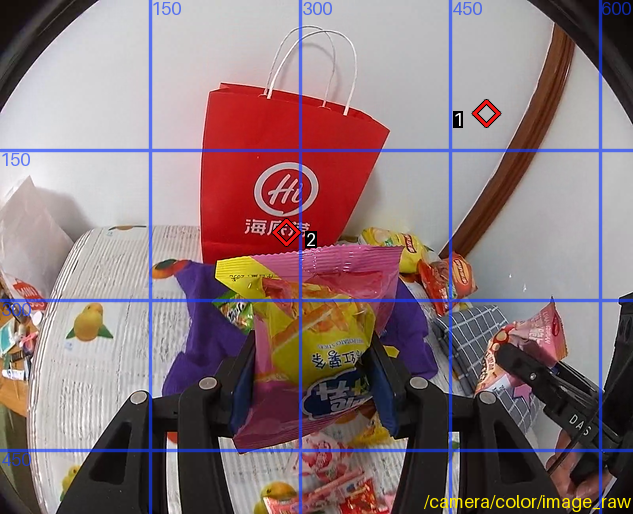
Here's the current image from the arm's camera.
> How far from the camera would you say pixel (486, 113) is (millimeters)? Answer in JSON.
{"answer_mm": 348}
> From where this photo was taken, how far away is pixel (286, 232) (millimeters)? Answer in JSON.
{"answer_mm": 361}
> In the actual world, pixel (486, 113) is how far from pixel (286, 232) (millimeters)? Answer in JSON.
{"answer_mm": 526}
